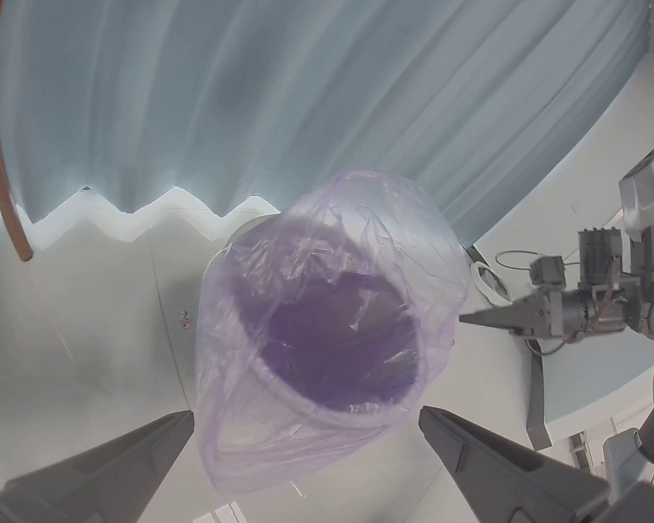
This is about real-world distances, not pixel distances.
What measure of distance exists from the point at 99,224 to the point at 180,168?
0.672 ft

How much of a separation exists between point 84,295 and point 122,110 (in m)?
0.291

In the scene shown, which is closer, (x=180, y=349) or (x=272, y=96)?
(x=180, y=349)

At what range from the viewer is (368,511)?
0.897 feet

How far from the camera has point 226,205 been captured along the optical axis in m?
0.504

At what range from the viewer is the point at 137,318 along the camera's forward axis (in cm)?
30.2

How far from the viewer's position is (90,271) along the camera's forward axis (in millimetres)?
295

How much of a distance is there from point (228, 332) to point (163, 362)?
251mm

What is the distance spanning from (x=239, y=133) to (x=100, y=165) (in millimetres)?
264

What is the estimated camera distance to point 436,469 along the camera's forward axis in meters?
0.401

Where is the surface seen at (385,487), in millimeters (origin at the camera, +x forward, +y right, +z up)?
(320, 118, -397)

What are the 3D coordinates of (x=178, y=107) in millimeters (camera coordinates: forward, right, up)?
(339, -244, 273)

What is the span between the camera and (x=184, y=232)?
1.534 ft

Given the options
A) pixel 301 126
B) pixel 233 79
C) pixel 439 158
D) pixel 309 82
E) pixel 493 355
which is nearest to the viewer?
pixel 233 79

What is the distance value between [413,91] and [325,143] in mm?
261

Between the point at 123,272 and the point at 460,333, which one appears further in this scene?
the point at 460,333

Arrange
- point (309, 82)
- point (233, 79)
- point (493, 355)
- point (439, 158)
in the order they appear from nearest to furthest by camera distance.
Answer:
point (233, 79) < point (309, 82) < point (439, 158) < point (493, 355)

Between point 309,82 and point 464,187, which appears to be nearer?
point 309,82

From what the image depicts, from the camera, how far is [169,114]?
1.074ft

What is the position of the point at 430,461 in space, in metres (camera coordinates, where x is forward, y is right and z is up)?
(0.408, 0.243, -0.430)

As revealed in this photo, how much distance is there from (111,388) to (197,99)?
0.492 metres

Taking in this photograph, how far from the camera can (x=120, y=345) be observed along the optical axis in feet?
0.856

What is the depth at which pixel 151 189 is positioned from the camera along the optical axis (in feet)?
1.296
